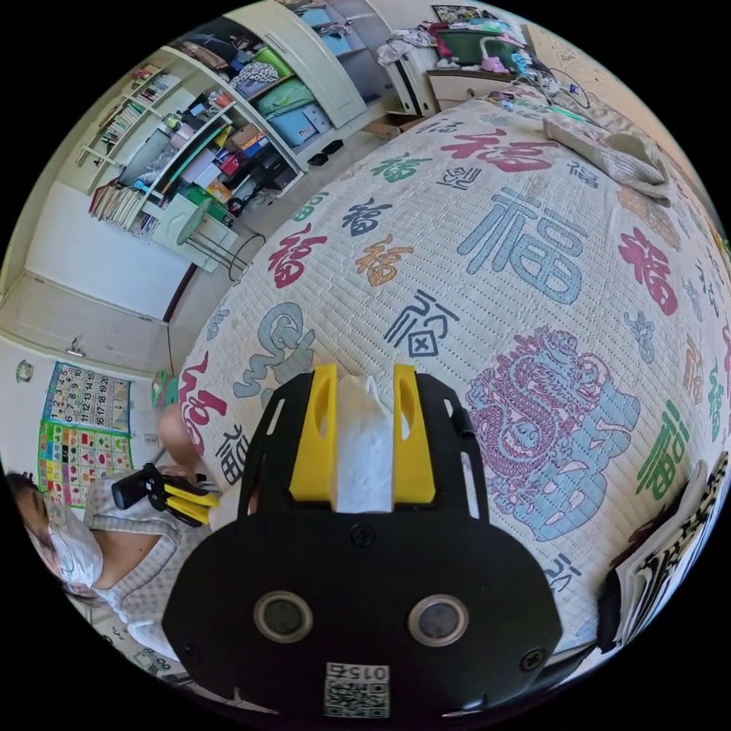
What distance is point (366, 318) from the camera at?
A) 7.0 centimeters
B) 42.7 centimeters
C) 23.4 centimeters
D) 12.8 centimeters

C)

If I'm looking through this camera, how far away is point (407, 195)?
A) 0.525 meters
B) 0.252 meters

B)

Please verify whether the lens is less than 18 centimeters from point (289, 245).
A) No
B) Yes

A)

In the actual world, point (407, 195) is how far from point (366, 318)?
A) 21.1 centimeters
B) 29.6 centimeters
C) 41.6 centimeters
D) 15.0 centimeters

A)

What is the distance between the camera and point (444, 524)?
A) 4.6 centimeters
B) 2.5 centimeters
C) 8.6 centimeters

A)

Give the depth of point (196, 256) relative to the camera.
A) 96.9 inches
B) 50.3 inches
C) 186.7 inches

B)

